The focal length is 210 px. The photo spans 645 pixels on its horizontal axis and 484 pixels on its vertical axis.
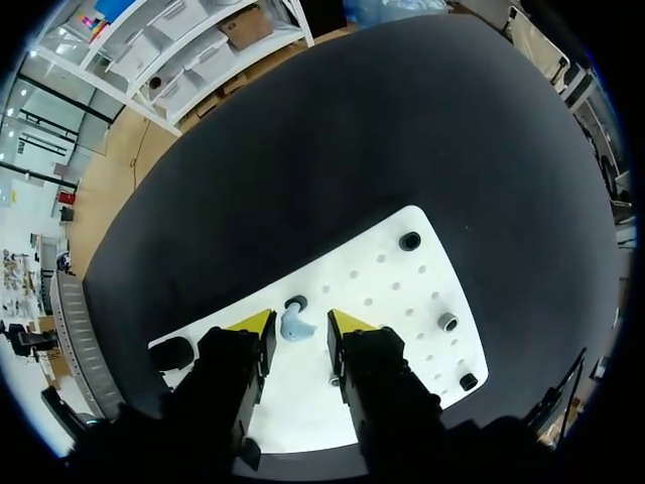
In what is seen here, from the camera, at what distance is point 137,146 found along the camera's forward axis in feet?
4.676

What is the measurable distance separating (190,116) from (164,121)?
0.203 m

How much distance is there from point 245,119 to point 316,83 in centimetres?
7.6

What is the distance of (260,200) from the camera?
0.159 metres

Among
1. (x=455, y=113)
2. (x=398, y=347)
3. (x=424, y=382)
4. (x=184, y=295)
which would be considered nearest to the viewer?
(x=398, y=347)

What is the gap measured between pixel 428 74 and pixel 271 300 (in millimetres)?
247

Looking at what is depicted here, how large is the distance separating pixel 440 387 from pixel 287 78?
0.991ft

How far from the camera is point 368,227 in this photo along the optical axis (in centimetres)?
13.8

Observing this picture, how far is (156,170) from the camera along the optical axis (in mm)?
199

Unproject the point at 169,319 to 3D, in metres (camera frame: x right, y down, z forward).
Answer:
(-0.141, 0.085, 0.170)

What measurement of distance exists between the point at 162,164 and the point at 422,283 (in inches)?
11.03

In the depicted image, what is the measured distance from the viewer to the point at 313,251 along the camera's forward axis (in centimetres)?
14.5

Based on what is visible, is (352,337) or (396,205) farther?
(396,205)

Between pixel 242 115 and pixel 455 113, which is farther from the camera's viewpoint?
pixel 242 115

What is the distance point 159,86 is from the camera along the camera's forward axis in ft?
2.470

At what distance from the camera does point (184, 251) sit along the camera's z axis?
172mm

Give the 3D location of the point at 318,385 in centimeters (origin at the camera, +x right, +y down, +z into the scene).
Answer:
(0.7, 10.9, 12.6)

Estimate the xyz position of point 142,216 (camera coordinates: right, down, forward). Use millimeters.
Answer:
(-198, -22, 196)

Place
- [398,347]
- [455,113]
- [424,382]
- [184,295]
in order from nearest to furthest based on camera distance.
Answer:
1. [398,347]
2. [424,382]
3. [455,113]
4. [184,295]

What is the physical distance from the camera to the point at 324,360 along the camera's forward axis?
12.8 cm

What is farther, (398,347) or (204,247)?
(204,247)

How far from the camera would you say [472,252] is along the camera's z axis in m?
0.118
